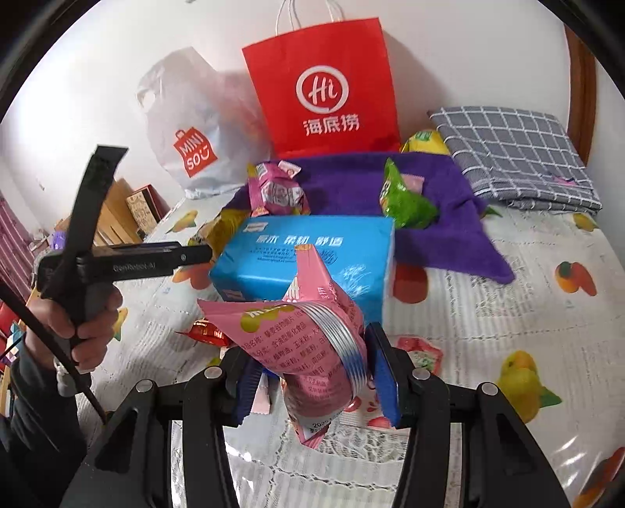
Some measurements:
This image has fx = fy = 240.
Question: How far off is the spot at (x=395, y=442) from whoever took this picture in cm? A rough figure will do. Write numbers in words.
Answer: Thirteen centimetres

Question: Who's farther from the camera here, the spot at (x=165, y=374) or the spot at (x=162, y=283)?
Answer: The spot at (x=162, y=283)

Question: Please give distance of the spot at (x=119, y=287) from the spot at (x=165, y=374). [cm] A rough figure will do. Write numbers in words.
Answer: Twenty-six centimetres

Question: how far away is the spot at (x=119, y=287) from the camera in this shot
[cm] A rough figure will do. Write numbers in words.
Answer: Thirty-three centimetres

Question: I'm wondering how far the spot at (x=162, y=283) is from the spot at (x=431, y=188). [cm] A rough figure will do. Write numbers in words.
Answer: Forty-one centimetres

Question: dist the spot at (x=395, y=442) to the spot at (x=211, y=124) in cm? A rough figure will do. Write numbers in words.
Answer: Forty-nine centimetres

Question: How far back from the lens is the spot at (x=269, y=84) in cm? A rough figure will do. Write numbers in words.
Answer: Thirty-one centimetres

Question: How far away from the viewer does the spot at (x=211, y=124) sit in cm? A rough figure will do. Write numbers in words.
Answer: Thirty-four centimetres

